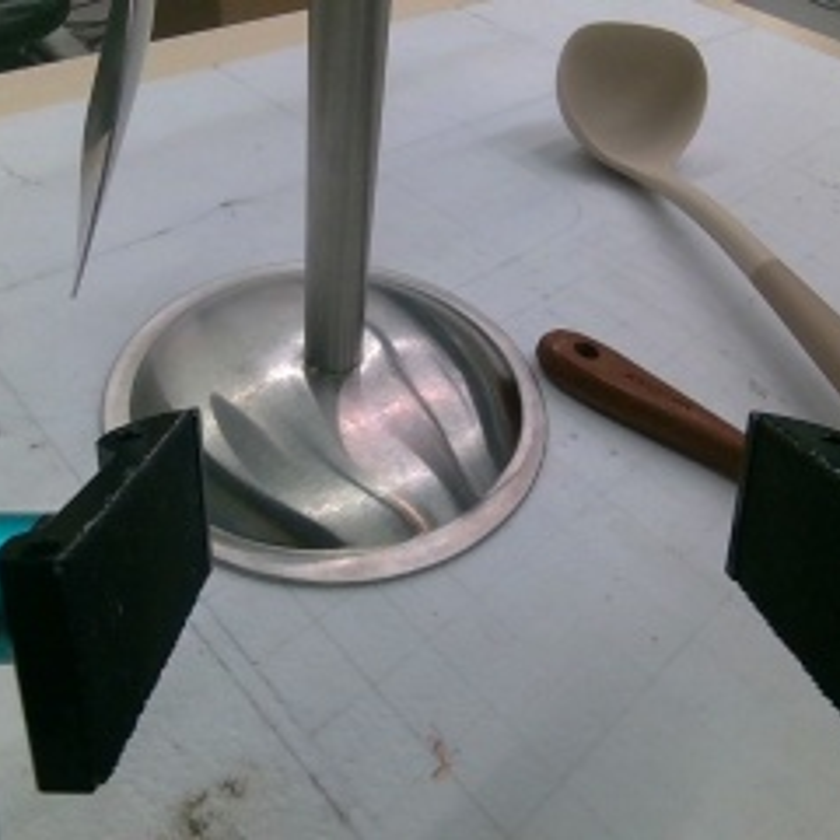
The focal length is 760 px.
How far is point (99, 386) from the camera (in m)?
0.26
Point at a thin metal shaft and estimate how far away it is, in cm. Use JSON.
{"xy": [337, 36], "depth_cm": 17.1}
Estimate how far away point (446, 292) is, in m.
0.30
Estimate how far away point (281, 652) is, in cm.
19.9
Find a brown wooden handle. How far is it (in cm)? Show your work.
Position in the image: (582, 365)
Edges: (629, 426), (658, 378)
Size in pixels = √((658 − 629)² + (426 − 378)²) = 56 px
Physical size ≈ 2.0 cm
Depth = focal length × physical size / size in pixels = 760 × 2.0 / 56 = 27.1 cm
